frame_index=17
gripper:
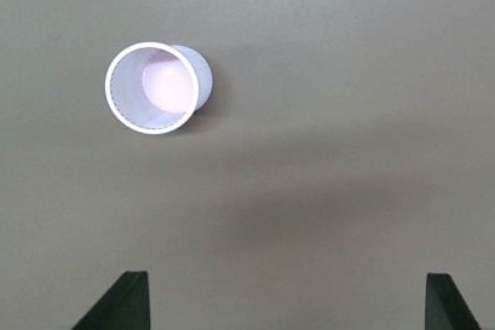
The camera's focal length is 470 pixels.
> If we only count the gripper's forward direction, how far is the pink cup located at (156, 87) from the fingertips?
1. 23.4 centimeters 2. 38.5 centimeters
2. 38.5 centimeters
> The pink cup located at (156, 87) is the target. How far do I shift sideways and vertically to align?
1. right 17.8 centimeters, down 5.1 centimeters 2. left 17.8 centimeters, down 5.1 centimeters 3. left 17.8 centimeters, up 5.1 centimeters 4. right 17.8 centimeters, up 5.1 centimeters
3. left 17.8 centimeters, up 5.1 centimeters
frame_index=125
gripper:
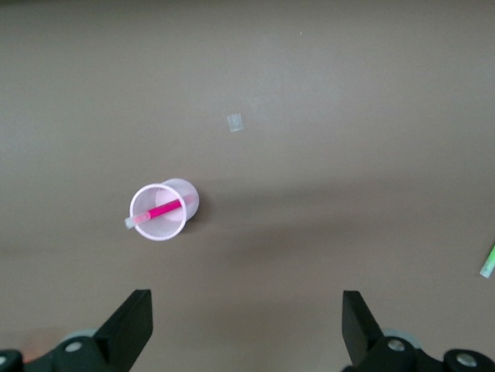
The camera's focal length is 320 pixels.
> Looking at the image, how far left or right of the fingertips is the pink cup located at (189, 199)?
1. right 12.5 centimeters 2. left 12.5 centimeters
2. left 12.5 centimeters
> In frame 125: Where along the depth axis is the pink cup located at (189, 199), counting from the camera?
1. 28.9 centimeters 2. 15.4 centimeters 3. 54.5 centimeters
3. 54.5 centimeters
